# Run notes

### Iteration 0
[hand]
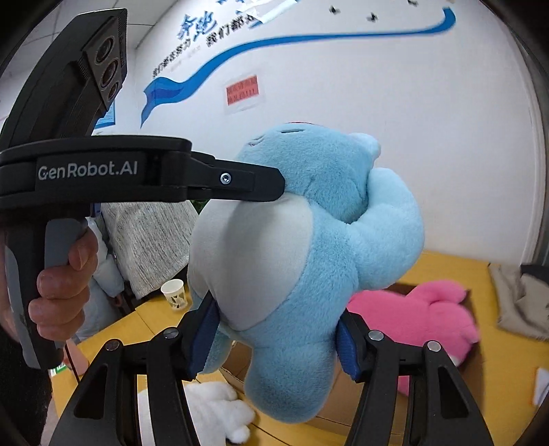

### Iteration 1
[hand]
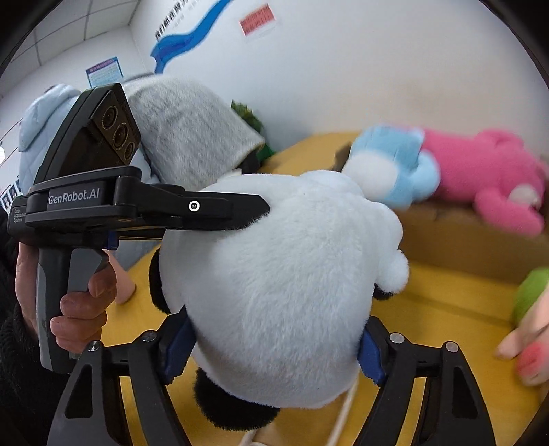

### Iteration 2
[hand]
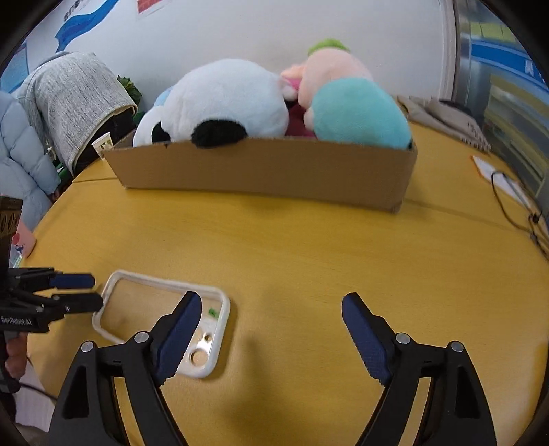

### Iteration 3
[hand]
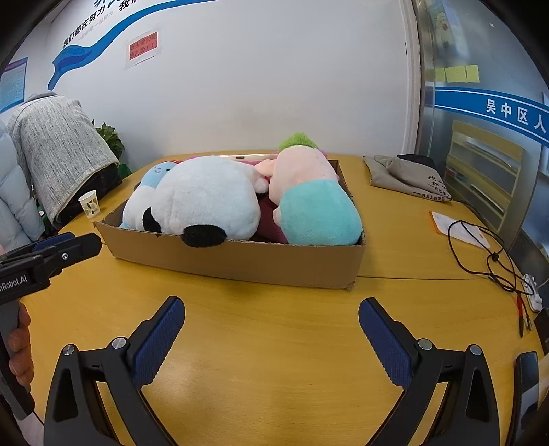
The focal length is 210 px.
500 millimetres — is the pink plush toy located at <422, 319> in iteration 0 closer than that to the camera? yes
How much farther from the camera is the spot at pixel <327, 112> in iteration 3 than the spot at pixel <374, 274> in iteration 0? 705 millimetres
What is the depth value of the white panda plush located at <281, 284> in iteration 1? 86 millimetres
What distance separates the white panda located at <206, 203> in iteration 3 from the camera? 230 millimetres
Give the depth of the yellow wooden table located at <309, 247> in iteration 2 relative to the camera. 184 millimetres
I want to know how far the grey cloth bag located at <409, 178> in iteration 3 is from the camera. 548 millimetres
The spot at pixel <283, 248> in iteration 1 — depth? 92 millimetres
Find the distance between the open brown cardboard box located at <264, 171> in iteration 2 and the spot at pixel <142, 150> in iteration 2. 159 millimetres
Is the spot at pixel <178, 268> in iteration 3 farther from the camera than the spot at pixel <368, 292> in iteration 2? yes
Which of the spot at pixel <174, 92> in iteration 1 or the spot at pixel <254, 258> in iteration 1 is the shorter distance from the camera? the spot at pixel <254, 258> in iteration 1
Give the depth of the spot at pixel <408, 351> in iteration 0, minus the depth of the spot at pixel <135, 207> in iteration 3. -239 millimetres
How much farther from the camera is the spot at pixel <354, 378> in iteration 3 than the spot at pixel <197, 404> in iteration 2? 66 millimetres
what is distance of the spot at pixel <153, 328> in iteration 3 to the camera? 74 millimetres
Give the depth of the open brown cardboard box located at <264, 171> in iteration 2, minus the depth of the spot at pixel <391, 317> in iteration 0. -88 millimetres
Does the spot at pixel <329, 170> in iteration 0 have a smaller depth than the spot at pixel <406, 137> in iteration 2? yes
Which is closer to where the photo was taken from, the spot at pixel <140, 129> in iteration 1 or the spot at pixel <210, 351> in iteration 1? the spot at pixel <210, 351> in iteration 1
